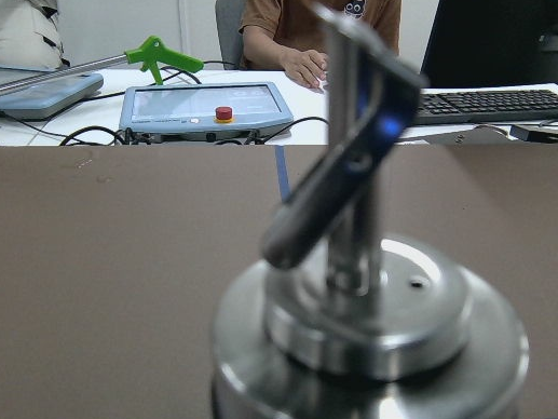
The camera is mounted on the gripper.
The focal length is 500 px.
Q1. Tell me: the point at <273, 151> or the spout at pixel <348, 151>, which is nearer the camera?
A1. the spout at pixel <348, 151>

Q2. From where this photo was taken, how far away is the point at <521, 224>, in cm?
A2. 46.4 centimeters

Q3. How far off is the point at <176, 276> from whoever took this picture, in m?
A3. 0.387 meters

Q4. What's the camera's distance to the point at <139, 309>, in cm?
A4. 35.5 centimeters

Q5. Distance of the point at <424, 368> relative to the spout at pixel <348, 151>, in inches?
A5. 2.6 inches

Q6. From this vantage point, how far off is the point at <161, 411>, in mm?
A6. 282 millimeters

